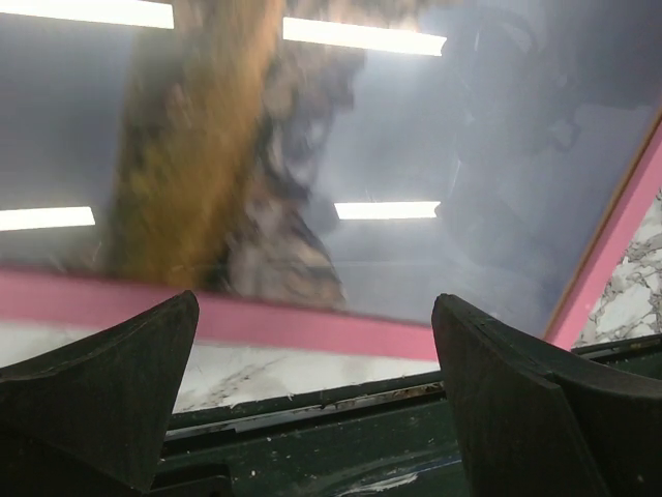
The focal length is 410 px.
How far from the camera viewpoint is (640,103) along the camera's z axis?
240mm

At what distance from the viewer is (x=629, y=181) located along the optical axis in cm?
26.3

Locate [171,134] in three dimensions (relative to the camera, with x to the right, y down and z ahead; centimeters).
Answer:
(-6.5, -4.8, 16.2)

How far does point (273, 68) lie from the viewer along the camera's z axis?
16.6 cm

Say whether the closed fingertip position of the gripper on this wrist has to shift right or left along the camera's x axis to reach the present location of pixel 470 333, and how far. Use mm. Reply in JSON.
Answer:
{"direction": "right", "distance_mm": 43}

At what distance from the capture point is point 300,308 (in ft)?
0.701

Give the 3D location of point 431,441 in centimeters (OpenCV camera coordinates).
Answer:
(7.2, 13.8, 29.6)

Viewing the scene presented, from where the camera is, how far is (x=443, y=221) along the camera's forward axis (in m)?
0.224

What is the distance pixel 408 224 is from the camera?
0.216m

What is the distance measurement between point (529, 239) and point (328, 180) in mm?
140

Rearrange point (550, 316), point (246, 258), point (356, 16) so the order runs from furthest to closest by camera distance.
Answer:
point (550, 316)
point (246, 258)
point (356, 16)

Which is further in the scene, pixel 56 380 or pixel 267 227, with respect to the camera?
pixel 267 227

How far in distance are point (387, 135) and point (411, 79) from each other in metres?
0.027

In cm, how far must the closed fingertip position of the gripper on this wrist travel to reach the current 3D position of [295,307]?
6.5

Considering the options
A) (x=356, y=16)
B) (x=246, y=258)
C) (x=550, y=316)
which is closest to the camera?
(x=356, y=16)

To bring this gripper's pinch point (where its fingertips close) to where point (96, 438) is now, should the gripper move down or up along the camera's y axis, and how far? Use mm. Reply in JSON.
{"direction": "down", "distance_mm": 20}

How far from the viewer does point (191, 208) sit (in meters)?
0.176

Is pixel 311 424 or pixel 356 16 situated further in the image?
pixel 311 424

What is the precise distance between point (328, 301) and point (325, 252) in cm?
2.9

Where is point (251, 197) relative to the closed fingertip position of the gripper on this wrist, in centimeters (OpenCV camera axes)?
(-3.1, -4.4, 3.4)

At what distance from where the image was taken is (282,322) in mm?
213

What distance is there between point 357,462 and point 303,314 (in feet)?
0.429

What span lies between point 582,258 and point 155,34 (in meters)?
0.281

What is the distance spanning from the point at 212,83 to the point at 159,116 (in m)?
0.025

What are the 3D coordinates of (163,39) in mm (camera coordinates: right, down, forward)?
(-63, -80, 149)

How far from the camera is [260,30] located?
0.159 m

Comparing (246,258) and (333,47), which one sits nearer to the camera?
(333,47)
